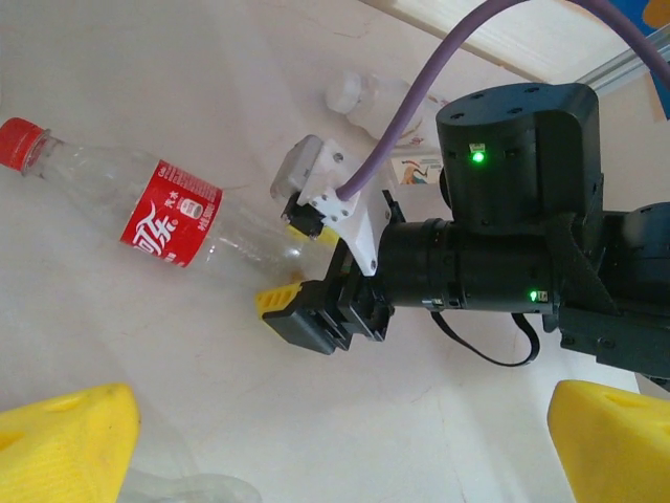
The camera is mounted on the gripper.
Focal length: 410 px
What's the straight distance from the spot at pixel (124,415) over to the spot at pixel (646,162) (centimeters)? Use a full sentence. The spot at pixel (124,415) and the spot at pixel (646,162) sit about 87.5 centimeters from each other.
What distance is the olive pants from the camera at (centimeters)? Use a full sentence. I can't spot any olive pants.
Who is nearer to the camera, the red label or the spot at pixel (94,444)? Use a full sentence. Looking at the red label and the spot at pixel (94,444), the camera sits closer to the spot at pixel (94,444).
